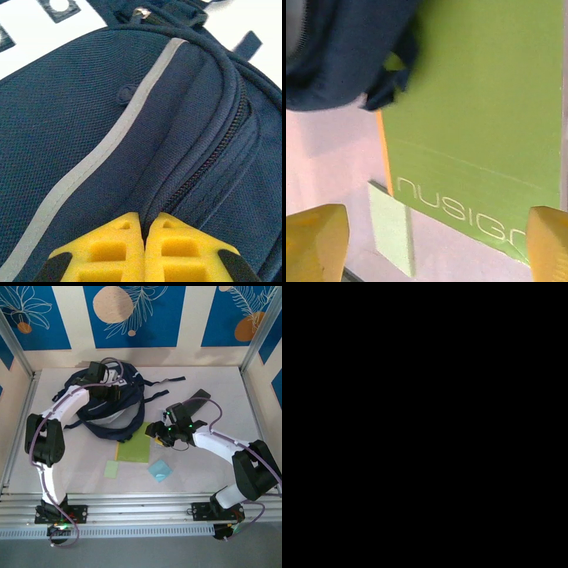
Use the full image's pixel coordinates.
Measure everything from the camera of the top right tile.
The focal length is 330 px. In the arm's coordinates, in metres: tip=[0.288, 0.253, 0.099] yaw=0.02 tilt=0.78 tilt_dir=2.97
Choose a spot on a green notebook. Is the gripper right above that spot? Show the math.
Green notebook: pixel (493, 71)
Going straight down, the gripper lands at: (562, 135)
Offset right in the picture ≈ -0.039 m
Offset up in the picture ≈ 0.024 m
Picture right, in the arm's axes = (cos(yaw), sin(yaw)) = (cos(0.02), sin(0.02)) = (1.000, 0.020)
Picture up, in the arm's axes = (-sin(yaw), cos(yaw)) = (-0.020, 1.000)
Move = offset right × picture right + offset up × picture up = -0.039 × (1.000, 0.020) + 0.024 × (-0.020, 1.000) = (-0.039, 0.023) m
Target = tip + move = (0.288, 0.253) + (-0.039, 0.023) = (0.249, 0.276) m
Length of the move = √((-0.039)² + 0.023²) = 0.045 m
Lined up (within 0.02 m)? 0.045 ≥ 0.02, so no
